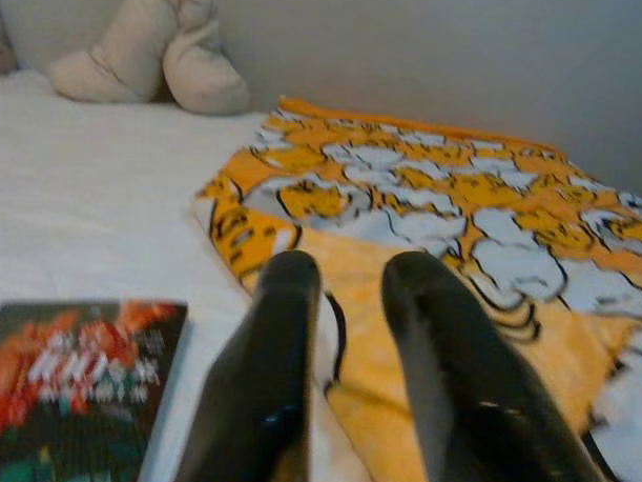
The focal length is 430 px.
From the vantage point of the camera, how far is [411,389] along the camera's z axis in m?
0.09

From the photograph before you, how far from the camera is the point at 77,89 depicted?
99.2cm

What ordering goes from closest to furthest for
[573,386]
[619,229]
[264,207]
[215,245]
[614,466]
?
[614,466] → [573,386] → [215,245] → [264,207] → [619,229]

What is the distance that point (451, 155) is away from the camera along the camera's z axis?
91.5cm

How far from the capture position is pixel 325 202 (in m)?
0.58

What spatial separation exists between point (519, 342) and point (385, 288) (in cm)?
27.7

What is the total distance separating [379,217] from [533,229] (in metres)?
0.22

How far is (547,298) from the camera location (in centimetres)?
43.4

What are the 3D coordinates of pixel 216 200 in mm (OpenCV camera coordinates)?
(-119, -46, 481)

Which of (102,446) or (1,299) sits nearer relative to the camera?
(102,446)

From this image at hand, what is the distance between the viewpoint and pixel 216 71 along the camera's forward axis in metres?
1.01

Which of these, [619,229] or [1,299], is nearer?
[1,299]

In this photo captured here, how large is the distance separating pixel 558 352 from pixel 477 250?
0.20 m

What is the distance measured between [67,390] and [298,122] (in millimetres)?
844

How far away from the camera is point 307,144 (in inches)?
33.50

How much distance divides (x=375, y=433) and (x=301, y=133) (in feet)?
2.51

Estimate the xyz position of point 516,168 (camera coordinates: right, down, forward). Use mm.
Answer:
(406, -150, 879)

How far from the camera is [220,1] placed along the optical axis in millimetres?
1076

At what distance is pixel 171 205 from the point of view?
0.54 m

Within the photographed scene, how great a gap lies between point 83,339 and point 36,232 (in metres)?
0.21

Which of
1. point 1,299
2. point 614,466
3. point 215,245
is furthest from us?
point 215,245

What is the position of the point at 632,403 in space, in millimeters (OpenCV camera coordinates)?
(184, 96, 253)

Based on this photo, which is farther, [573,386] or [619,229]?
[619,229]
